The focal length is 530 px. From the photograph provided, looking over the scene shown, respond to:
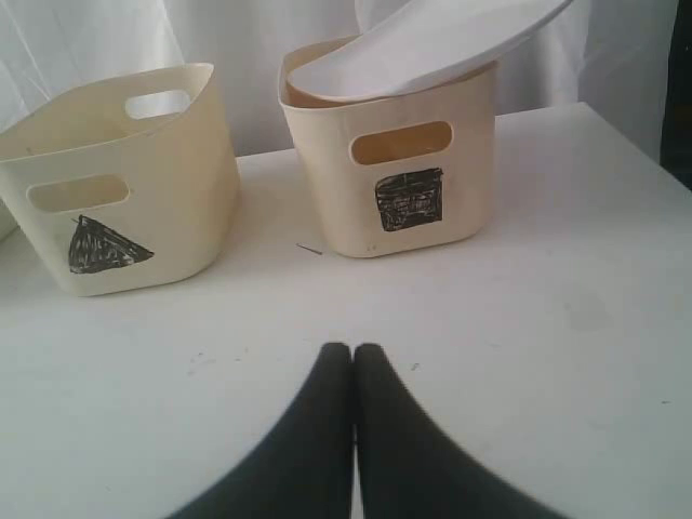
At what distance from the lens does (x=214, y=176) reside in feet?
1.688

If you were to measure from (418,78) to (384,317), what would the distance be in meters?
0.179

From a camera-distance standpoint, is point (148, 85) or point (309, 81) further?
point (148, 85)

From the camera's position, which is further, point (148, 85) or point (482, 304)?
point (148, 85)

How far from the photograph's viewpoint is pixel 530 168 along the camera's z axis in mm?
588

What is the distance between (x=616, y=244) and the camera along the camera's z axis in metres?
0.446

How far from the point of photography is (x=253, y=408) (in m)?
0.356

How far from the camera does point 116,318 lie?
465 mm

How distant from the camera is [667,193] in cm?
50.1

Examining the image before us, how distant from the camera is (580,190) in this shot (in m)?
0.529

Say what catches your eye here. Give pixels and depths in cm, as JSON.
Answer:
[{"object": "square bin", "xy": [395, 162], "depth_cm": 42.1}, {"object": "large white plate", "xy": [433, 43], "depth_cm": 44.4}, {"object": "triangle bin", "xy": [114, 184], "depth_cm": 44.3}]

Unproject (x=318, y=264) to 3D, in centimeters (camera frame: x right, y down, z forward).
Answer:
(-2.4, 2.6, 48.9)

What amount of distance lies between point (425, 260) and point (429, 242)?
16 millimetres

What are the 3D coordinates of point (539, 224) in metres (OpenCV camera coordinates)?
(0.178, -0.011, 0.490)

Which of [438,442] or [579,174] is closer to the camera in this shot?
[438,442]

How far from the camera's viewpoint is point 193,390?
37.8 centimetres

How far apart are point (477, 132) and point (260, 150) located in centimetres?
43.9

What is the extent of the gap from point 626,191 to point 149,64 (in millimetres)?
608
